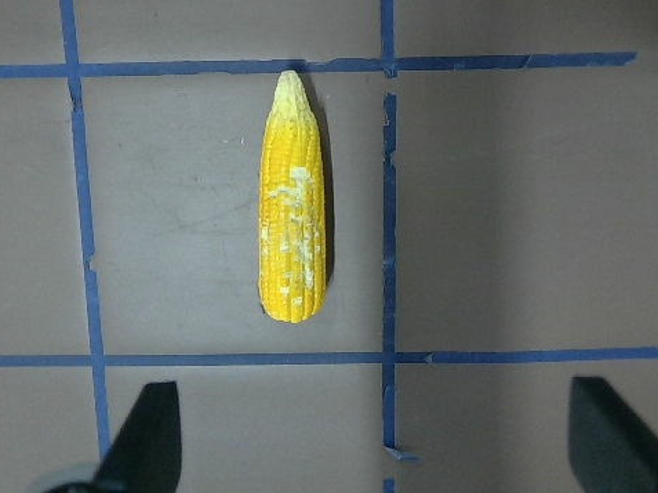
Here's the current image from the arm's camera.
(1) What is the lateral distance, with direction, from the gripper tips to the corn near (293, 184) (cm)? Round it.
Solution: left by 3 cm
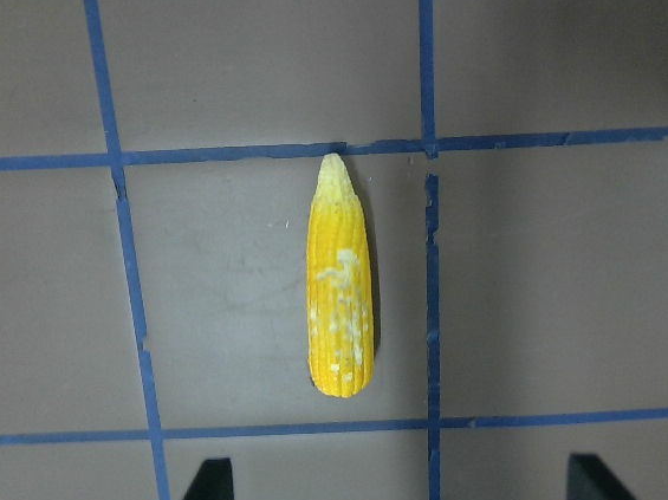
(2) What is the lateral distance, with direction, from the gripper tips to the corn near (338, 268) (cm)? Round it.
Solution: left by 2 cm
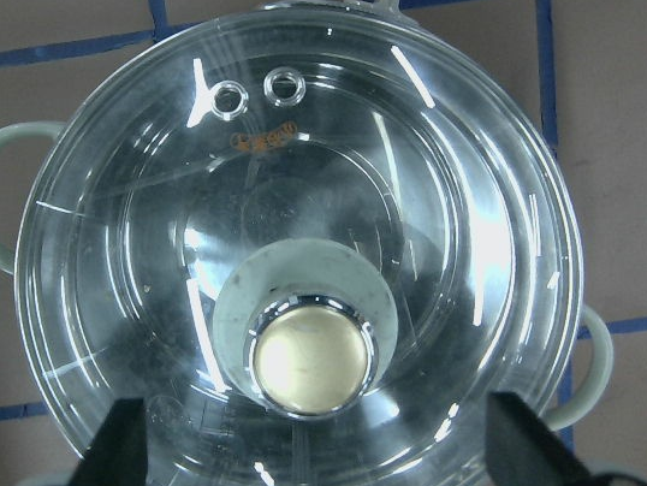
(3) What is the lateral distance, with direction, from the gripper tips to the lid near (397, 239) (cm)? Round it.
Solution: right by 6 cm
